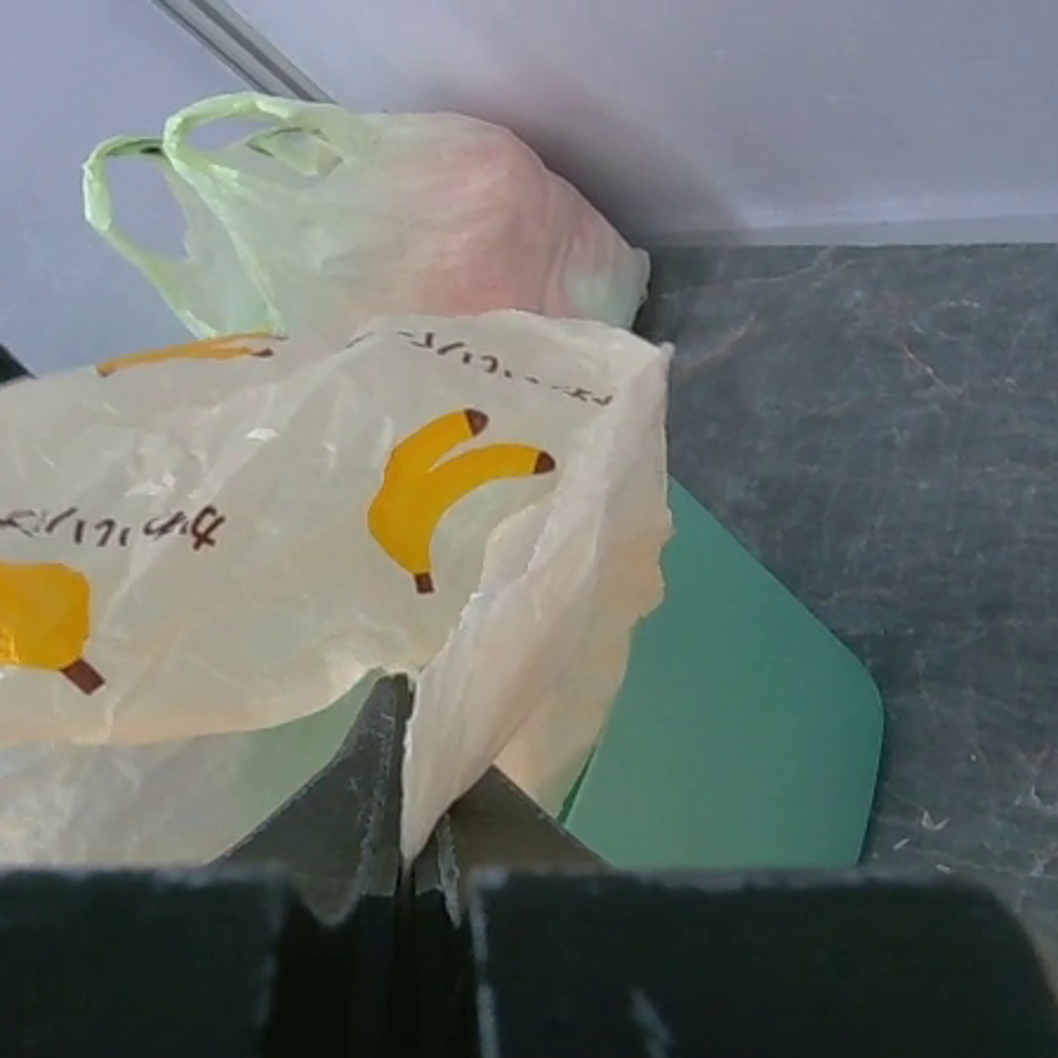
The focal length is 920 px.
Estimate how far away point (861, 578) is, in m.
0.531
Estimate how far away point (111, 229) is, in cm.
66.0
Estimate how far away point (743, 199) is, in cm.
68.5
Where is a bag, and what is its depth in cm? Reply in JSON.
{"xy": [340, 217], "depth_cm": 59.7}
